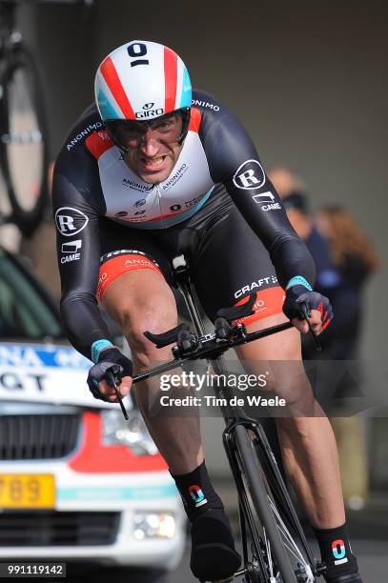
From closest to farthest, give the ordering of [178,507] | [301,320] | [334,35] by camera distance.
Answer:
[301,320] < [178,507] < [334,35]

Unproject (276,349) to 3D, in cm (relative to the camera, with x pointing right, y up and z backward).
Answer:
(27, -19, -959)

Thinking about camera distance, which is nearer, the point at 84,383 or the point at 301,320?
the point at 301,320

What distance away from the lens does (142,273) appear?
9.72 meters

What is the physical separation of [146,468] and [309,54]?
11884 mm

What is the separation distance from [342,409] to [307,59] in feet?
52.5

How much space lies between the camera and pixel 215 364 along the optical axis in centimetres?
912

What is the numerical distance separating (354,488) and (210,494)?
1094 centimetres

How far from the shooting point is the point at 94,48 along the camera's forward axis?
81.1 ft

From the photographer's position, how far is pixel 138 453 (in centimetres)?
1358

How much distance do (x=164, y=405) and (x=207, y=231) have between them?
0.95 meters

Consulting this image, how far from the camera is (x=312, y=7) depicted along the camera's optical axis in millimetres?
24781

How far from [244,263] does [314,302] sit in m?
1.37

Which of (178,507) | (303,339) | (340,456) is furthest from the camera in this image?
(340,456)

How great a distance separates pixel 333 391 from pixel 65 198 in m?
1.13

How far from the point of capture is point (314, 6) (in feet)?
81.3

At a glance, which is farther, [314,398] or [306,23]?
[306,23]

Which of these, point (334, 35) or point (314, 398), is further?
point (334, 35)

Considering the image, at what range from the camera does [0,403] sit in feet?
44.3

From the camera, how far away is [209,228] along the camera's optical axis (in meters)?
10.1

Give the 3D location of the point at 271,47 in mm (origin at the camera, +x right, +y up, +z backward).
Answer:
(661, 2094, -24984)

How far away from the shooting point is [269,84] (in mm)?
25047

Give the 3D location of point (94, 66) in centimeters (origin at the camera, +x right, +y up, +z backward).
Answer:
(-83, 189, -2439)
